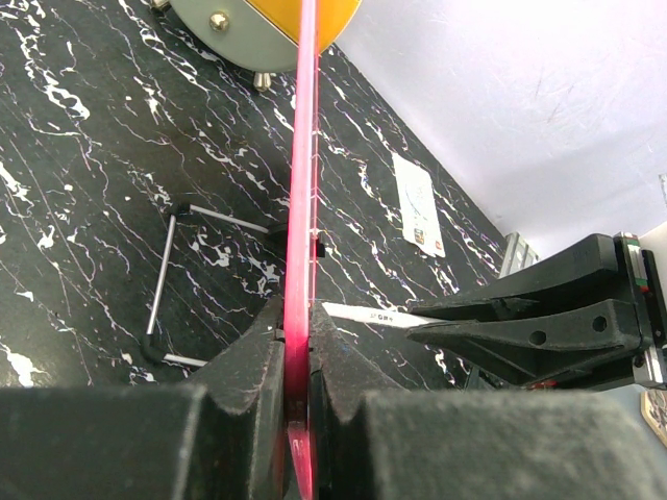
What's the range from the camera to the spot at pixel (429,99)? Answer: roughly 82.7 cm
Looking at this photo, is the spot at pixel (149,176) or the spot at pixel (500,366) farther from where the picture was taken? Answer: the spot at pixel (149,176)
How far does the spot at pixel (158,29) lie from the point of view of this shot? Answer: roughly 53.0 cm
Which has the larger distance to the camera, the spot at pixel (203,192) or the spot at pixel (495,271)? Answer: the spot at pixel (495,271)
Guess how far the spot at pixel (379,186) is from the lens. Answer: roughly 67.2 cm
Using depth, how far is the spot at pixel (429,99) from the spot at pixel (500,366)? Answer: roughly 64.0 cm
